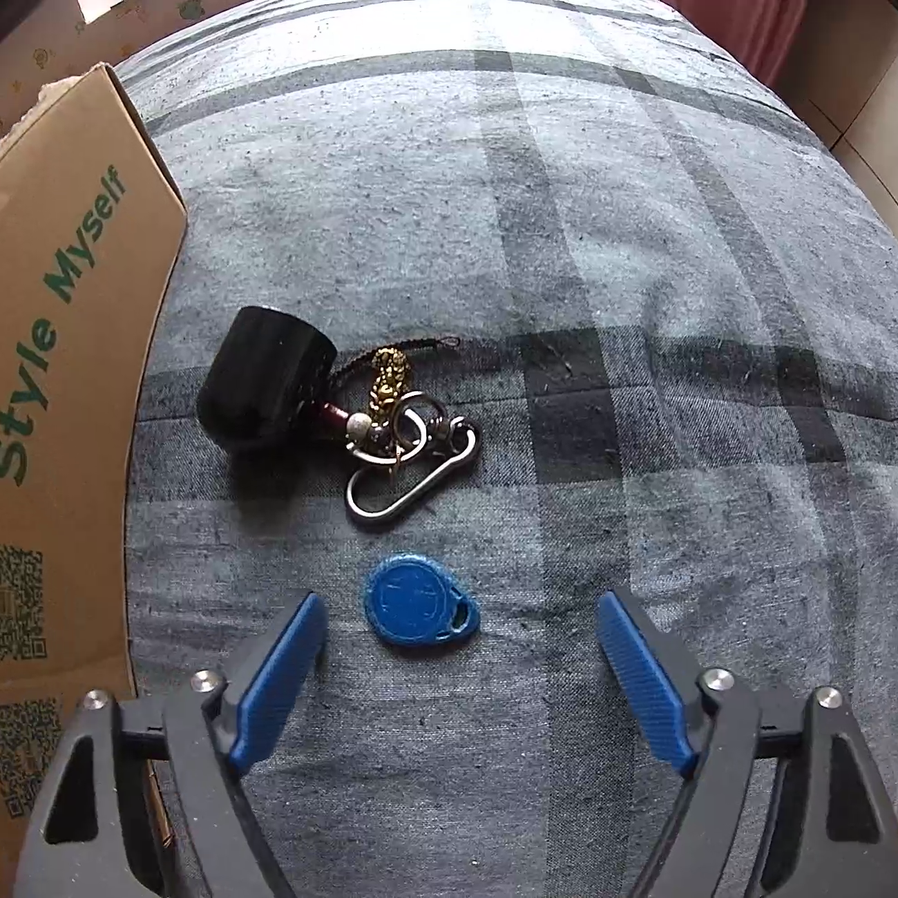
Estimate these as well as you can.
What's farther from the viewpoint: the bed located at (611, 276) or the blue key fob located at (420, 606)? The bed, it's more distant.
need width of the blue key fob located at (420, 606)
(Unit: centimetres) Just about 3.0 centimetres.
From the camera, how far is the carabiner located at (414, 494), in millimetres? Depth: 129 millimetres.
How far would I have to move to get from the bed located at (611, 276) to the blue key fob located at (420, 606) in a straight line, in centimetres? About 13.9 centimetres, straight-line.
